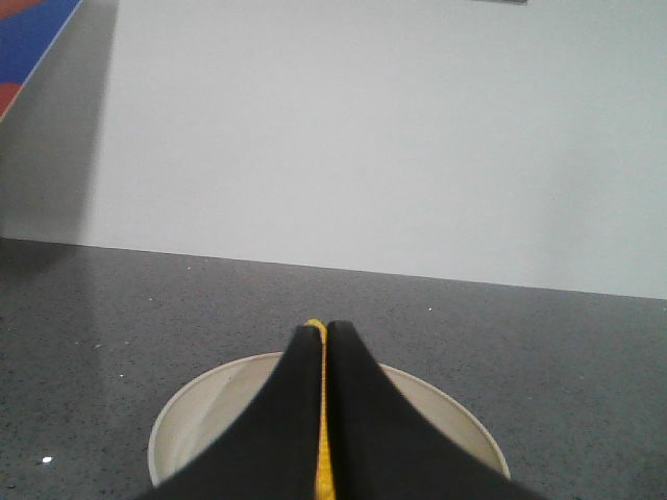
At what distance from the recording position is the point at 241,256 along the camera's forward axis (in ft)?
2.205

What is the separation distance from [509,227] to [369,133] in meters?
0.228

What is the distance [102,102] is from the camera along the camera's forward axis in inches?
24.12

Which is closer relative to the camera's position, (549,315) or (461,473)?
(461,473)

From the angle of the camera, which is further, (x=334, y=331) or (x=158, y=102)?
(x=158, y=102)

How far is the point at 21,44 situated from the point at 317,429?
0.497 meters

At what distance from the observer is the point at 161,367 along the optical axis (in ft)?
1.309

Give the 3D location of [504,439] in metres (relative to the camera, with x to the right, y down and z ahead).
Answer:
(0.130, 0.147, 0.364)

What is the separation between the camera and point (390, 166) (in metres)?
0.655

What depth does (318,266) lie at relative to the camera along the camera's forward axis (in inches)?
26.92

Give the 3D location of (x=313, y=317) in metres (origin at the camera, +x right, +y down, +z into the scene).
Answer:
(-0.007, 0.089, 0.521)

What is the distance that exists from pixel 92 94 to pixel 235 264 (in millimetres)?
261

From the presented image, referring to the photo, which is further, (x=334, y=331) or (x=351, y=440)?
(x=334, y=331)

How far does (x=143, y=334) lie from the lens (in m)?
0.447

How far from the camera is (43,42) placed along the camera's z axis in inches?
18.18

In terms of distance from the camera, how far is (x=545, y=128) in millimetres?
653

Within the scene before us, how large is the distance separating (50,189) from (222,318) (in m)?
0.306
